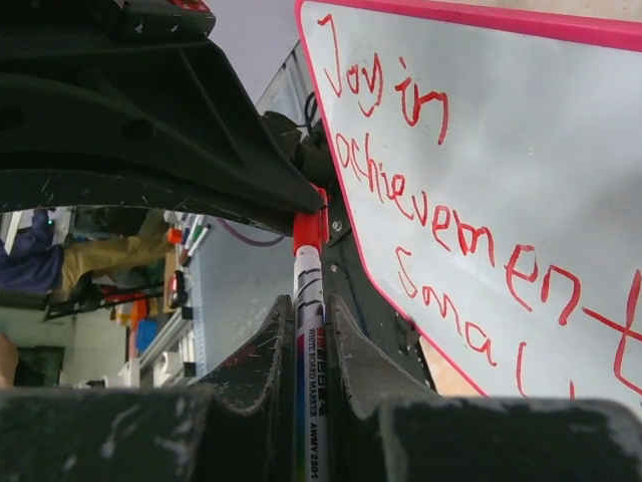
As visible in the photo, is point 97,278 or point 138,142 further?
point 97,278

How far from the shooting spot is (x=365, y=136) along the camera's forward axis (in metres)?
0.292

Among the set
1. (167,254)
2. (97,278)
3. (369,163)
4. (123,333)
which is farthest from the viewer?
(123,333)

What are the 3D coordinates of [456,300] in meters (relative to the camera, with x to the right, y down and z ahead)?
(0.092, 0.040, 0.292)

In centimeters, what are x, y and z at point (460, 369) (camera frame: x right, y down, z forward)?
(11.3, 10.4, 34.9)

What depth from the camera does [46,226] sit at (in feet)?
8.847

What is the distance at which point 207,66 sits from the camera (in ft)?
0.553

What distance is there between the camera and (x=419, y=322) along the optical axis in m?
0.382

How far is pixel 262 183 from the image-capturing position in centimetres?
16.1

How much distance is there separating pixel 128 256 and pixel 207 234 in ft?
7.804

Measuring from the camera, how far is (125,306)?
372.7 cm

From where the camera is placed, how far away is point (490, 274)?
239mm

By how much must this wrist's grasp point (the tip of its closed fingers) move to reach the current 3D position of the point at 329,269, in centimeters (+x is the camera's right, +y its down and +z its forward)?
(1.3, 1.5, 41.0)

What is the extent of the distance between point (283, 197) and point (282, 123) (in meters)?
0.369

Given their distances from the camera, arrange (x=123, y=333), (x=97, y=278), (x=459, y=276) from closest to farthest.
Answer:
1. (x=459, y=276)
2. (x=97, y=278)
3. (x=123, y=333)

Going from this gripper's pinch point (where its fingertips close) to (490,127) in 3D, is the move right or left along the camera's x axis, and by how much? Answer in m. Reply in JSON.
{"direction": "right", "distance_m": 0.073}

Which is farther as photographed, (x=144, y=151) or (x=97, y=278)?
(x=97, y=278)

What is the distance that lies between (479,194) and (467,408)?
0.632 feet

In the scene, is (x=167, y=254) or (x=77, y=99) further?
(x=167, y=254)

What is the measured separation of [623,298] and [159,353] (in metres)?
0.985

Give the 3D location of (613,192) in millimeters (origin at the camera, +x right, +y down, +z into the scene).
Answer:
(98, -16, 144)

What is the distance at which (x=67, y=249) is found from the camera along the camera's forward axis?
2.779m

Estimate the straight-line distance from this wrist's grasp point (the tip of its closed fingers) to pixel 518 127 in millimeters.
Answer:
104

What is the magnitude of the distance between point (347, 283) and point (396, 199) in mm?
245

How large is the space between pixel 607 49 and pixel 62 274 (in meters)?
3.135

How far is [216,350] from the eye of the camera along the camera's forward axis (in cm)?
78.0

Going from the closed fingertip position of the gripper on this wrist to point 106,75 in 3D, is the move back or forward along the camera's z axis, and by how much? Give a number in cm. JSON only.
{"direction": "back", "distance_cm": 1.8}
